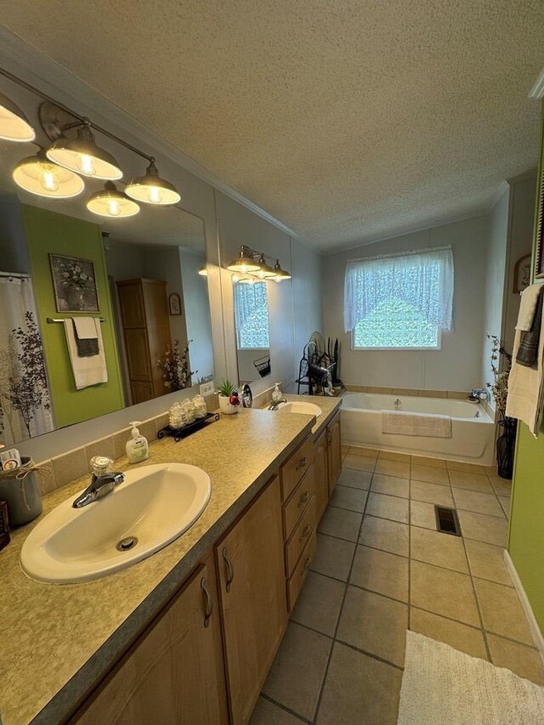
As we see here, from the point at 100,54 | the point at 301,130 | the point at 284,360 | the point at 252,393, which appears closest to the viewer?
the point at 100,54

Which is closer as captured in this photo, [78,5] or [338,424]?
[78,5]

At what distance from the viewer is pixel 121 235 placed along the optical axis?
126 centimetres

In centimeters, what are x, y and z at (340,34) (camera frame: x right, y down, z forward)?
(23, -109, 96)

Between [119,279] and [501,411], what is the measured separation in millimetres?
3020

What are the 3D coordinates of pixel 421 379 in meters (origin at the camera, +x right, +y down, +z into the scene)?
(1.88, 0.21, 3.64)

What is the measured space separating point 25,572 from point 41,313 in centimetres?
77

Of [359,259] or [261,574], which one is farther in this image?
[359,259]

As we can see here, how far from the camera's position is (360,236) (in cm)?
343

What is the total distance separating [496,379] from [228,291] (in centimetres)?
236

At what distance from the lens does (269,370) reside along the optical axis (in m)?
2.54

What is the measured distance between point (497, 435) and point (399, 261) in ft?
7.08

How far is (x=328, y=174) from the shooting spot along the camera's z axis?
6.17 feet

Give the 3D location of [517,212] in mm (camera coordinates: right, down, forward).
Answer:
(1977, -1206, 2326)

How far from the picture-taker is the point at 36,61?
0.95 meters

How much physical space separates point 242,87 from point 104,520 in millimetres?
1663

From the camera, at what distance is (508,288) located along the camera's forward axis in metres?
2.42

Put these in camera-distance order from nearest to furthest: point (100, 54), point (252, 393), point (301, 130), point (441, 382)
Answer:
point (100, 54) < point (301, 130) < point (252, 393) < point (441, 382)

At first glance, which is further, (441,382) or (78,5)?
(441,382)

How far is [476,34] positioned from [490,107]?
54cm

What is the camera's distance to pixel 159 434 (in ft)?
4.62

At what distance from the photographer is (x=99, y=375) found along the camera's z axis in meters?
1.19

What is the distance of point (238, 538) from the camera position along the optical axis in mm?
930
